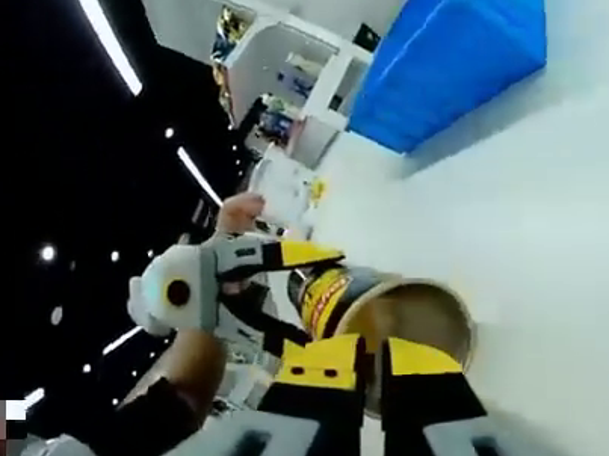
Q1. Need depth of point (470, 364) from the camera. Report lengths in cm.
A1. Roughly 12.8 cm from the viewpoint.

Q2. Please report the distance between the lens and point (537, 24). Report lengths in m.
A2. Depth: 0.128 m.

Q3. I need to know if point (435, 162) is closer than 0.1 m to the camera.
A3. no

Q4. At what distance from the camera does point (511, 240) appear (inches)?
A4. 5.3 in from the camera.

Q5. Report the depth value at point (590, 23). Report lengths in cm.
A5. Approximately 9.4 cm.

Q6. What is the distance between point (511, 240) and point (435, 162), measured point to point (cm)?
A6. approx 14.2 cm

